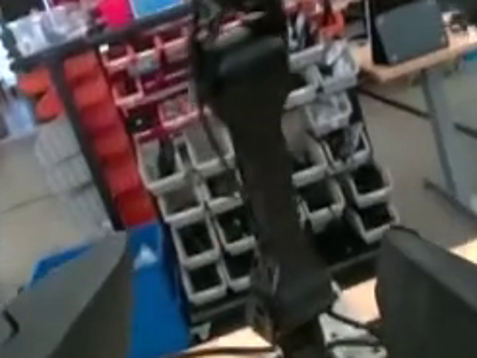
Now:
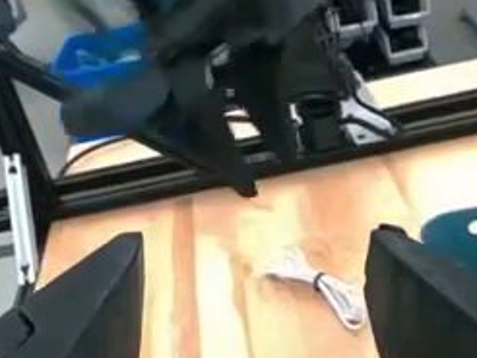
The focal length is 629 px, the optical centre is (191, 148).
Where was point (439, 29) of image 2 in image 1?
[406, 200]
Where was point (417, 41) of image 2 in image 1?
[388, 216]
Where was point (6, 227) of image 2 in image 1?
out of view
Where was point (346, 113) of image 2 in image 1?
[329, 334]
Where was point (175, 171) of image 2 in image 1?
out of view
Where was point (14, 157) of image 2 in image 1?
out of view
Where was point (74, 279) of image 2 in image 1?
on the gripper
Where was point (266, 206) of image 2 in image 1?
out of view
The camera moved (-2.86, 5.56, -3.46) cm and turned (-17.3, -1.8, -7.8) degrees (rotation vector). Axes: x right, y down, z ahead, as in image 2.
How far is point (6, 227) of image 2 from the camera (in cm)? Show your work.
In image 1: out of view, so can't triangulate
Depth: about 80.6 cm
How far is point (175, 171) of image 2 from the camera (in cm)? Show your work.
In image 1: out of view, so can't triangulate
Depth: about 81.4 cm
